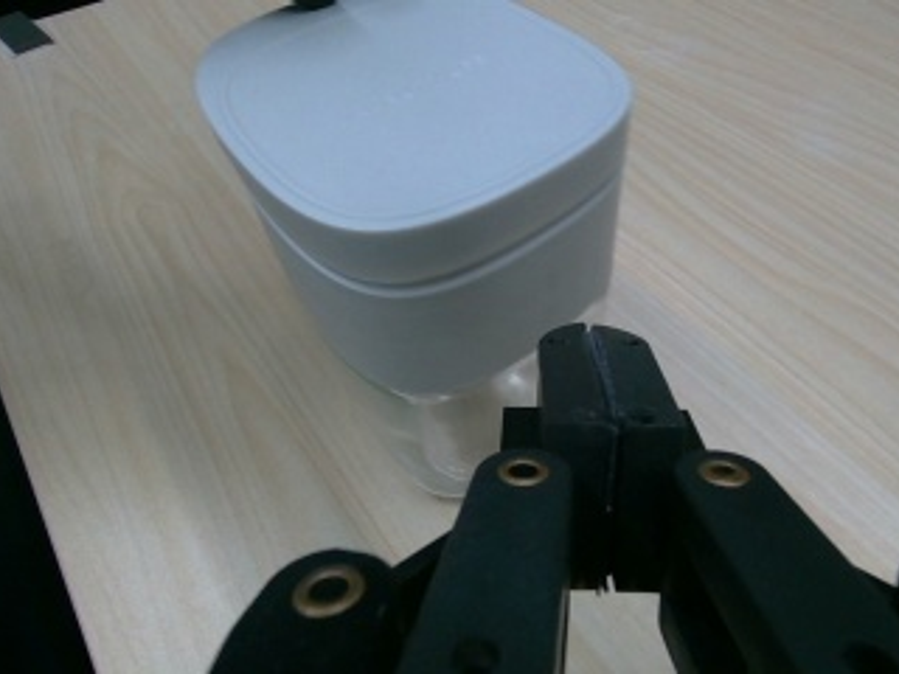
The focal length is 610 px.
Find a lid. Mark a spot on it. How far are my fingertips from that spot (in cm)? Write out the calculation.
Where the fingertips would meet: at (583, 372), depth: about 11.2 cm
Lid: at (420, 119), depth: about 11.6 cm
Ahead = object depth - fingertip depth = 11.6 - 11.2 = 0.4 cm
Right of the fingertips: about -3.1 cm
Down from the fingertips: about -4.8 cm
Total distance = sqrt(ahead^2 + right^2 + down^2) = sqrt(0.4^2 + (-3.1)^2 + (-4.8)^2) = 5.7 cm
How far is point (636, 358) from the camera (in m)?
0.10
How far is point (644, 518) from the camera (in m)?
0.08
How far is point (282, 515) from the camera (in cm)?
18.6
